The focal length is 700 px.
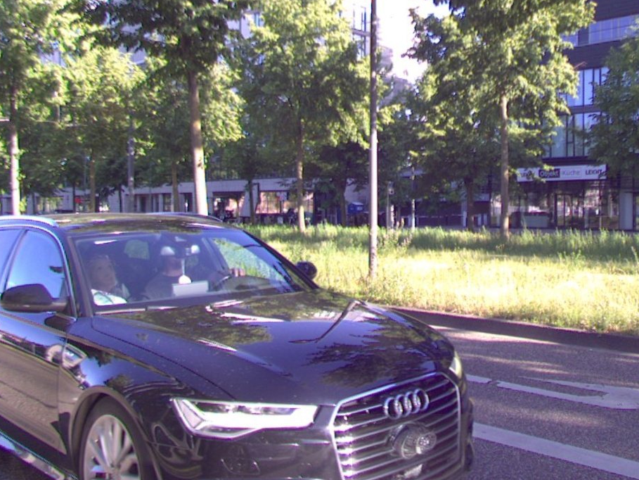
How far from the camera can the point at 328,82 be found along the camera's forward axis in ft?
88.9

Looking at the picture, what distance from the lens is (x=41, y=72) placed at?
82.3ft

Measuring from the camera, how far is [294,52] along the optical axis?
2755cm

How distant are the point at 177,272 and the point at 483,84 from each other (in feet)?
63.0

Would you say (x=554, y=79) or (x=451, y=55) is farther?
(x=554, y=79)

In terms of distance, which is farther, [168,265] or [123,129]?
[123,129]

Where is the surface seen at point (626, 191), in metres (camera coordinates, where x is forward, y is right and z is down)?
(42.63, 19.62, -2.94)

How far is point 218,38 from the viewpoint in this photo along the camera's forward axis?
13729 mm

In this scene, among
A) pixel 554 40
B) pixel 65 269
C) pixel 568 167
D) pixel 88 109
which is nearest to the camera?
pixel 65 269

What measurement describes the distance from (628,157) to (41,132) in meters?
35.7

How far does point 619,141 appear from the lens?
96.0ft

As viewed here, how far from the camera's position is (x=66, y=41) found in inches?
843

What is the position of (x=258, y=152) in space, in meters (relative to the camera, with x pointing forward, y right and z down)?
(45.28, -3.77, -5.45)

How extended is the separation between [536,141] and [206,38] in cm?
2518

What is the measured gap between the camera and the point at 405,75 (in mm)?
72084

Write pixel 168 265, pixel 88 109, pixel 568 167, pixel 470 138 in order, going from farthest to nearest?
1. pixel 568 167
2. pixel 88 109
3. pixel 470 138
4. pixel 168 265

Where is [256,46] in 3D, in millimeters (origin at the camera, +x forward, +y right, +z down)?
(28915, -2546, -7715)

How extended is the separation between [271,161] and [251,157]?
7359 millimetres

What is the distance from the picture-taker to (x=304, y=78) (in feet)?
92.4

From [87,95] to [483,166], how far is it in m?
23.2

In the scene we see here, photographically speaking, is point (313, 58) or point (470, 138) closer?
point (313, 58)

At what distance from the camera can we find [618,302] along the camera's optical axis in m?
8.11

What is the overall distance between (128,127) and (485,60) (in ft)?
81.4
